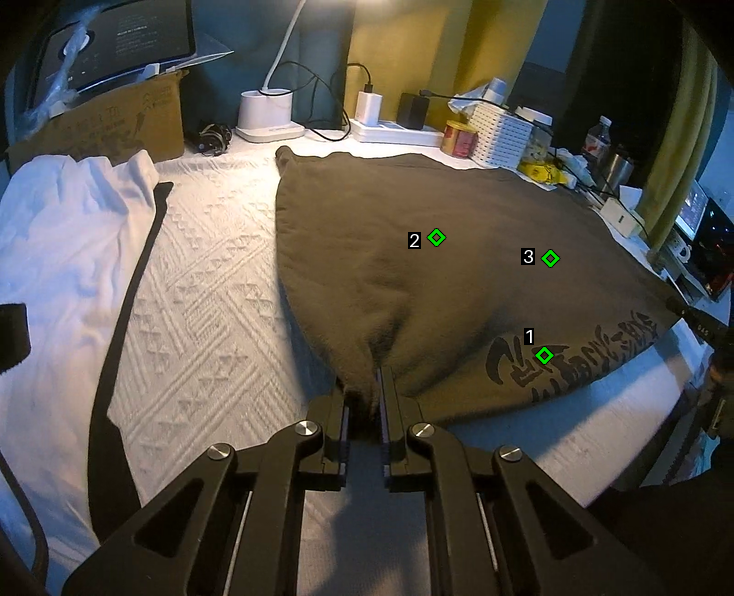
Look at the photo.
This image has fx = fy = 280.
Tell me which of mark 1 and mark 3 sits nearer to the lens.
mark 1
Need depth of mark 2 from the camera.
9.0 inches
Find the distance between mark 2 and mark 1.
5.1 inches
